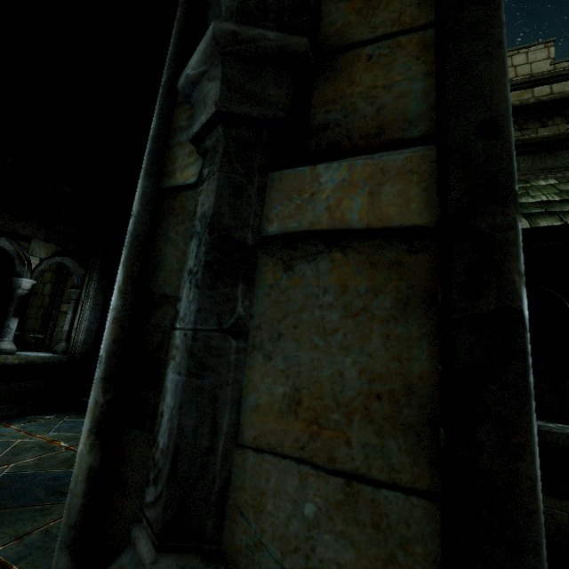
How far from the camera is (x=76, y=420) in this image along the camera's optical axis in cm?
474

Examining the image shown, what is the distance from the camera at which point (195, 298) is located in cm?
57

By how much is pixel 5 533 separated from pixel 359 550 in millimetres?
3106

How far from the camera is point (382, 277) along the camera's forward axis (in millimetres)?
495

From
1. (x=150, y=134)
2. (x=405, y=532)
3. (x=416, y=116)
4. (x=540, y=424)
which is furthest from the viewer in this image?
(x=540, y=424)

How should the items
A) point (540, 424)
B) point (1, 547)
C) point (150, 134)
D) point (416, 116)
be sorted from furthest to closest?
point (540, 424) → point (1, 547) → point (150, 134) → point (416, 116)

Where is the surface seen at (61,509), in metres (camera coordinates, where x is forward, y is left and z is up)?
(2.44, 1.91, -1.93)

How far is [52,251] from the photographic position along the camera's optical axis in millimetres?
5184

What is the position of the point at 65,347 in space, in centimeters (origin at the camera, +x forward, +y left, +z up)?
(539, 415, -119)

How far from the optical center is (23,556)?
75.7 inches

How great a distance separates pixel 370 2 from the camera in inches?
25.3

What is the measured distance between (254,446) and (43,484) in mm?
3654

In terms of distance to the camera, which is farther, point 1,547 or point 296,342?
point 1,547

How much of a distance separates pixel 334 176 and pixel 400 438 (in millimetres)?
480

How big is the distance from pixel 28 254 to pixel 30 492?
386 centimetres

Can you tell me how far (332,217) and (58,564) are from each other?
0.86 metres

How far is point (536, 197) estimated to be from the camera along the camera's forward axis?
416 cm

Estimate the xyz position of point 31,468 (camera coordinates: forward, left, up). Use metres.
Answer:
(3.05, 2.71, -1.98)

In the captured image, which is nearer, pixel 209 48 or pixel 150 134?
pixel 209 48

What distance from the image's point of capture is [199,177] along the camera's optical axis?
28.0 inches

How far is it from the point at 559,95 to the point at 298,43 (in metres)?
11.4

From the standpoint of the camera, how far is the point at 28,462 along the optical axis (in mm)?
3174

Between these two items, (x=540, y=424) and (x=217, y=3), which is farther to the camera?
(x=540, y=424)
